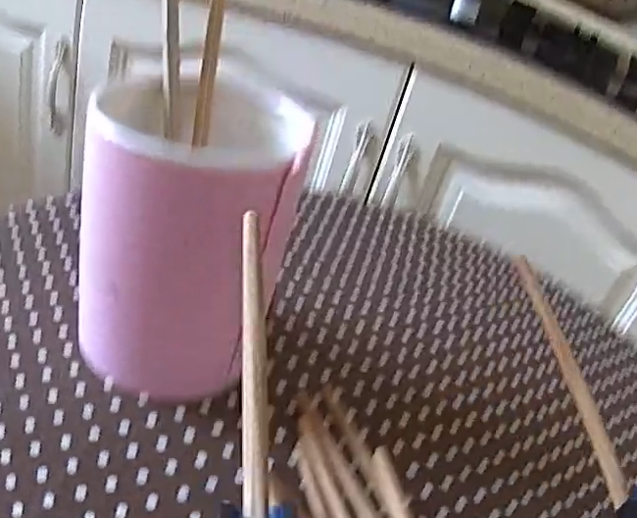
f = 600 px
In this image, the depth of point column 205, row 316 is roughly 21.8 centimeters.
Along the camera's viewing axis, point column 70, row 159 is 78.6 centimeters out.
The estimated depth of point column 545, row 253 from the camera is 67.1 centimeters.
